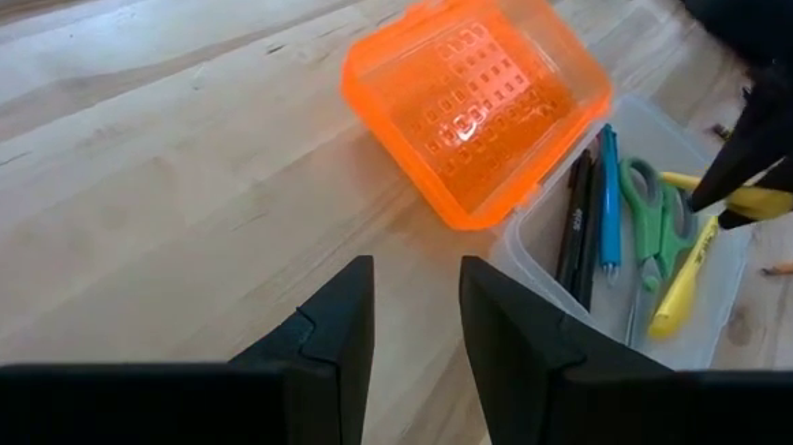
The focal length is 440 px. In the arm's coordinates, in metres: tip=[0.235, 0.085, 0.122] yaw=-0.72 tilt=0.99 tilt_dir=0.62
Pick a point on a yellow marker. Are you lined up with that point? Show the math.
Yellow marker: at (676, 288)
Going straight down, the gripper lands at: (314, 387)
Error right in the picture ~ 0.237 m
Error up in the picture ~ 0.076 m
Picture right, in the arm's axes = (cos(yaw), sin(yaw)) = (cos(-0.72), sin(-0.72)) = (0.752, -0.659)
Picture up, in the arm's axes = (-sin(yaw), cos(yaw)) = (0.659, 0.752)
Move = error right * picture right + error up * picture up = 0.237 * (0.752, -0.659) + 0.076 * (0.659, 0.752) = (0.228, -0.099) m
Goal = tip + move = (0.235, 0.085) + (0.228, -0.099) = (0.463, -0.014) m
Length of the move = sqrt(0.228**2 + (-0.099)**2) = 0.249 m
Lined up (within 0.02 m)? 0.249 >= 0.02, so no
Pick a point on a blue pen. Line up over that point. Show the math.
Blue pen: at (609, 199)
Going straight down, the gripper lands at: (314, 387)
Error right in the picture ~ 0.197 m
Error up in the picture ~ 0.137 m
Picture right, in the arm's axes = (cos(yaw), sin(yaw)) = (cos(-0.72), sin(-0.72)) = (0.752, -0.659)
Picture up, in the arm's axes = (-sin(yaw), cos(yaw)) = (0.659, 0.752)
Move = error right * picture right + error up * picture up = 0.197 * (0.752, -0.659) + 0.137 * (0.659, 0.752) = (0.238, -0.027) m
Goal = tip + move = (0.235, 0.085) + (0.238, -0.027) = (0.473, 0.058) m
Length of the move = sqrt(0.238**2 + (-0.027)**2) = 0.240 m
Lined up already (within 0.02 m)? 0.240 >= 0.02, so no
